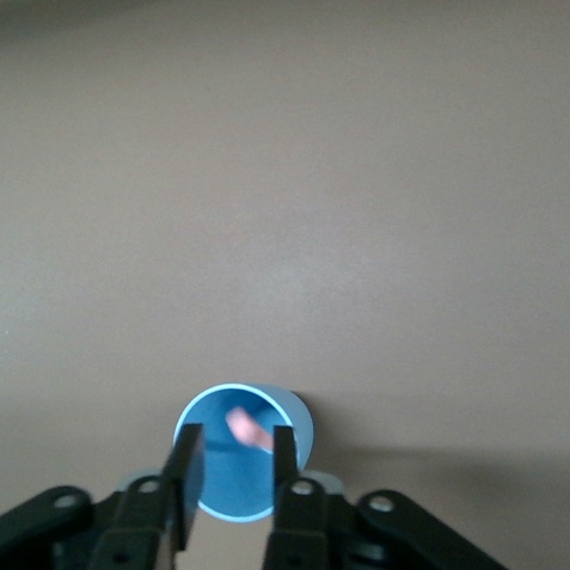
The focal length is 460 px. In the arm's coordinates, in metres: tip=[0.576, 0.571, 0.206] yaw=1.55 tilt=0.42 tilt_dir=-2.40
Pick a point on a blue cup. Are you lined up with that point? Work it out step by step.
Blue cup: pixel (238, 483)
Going straight down, the gripper lands at: (333, 407)
Gap right in the picture ≈ -0.042 m
Gap up in the picture ≈ -0.037 m
Picture right, in the arm's axes = (cos(yaw), sin(yaw)) = (cos(1.55), sin(1.55)) = (0.021, 1.000)
Picture up, in the arm's axes = (-sin(yaw), cos(yaw)) = (-1.000, 0.021)
Move = gap right * picture right + gap up * picture up = -0.042 * (0.021, 1.000) + (-0.037) * (-1.000, 0.021) = (0.036, -0.043) m
Target = tip + move = (0.576, 0.571) + (0.036, -0.043) = (0.612, 0.528) m
Distance to move = sqrt(0.036^2 + (-0.043)^2) = 0.056 m
Lined up (within 0.02 m)? 0.056 >= 0.02, so no
